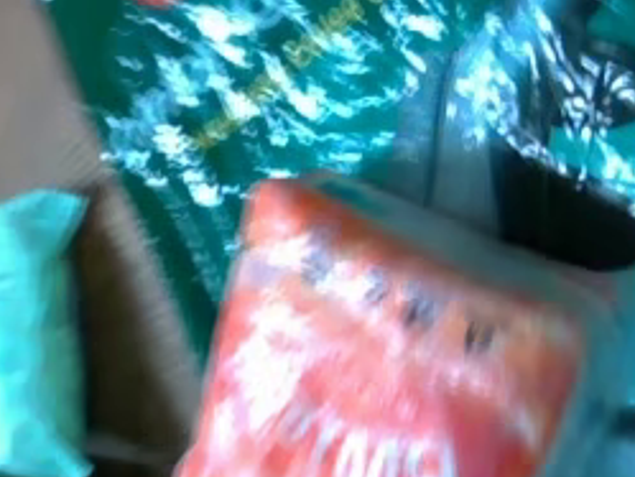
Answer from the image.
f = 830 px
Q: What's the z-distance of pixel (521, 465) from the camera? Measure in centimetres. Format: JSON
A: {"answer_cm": 11.6}
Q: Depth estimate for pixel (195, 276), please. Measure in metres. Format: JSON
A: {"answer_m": 0.180}
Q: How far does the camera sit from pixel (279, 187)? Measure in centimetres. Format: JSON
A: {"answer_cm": 13.0}
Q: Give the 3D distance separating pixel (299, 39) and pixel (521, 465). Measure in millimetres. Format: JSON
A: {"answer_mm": 82}
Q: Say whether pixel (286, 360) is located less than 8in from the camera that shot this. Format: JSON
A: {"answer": true}
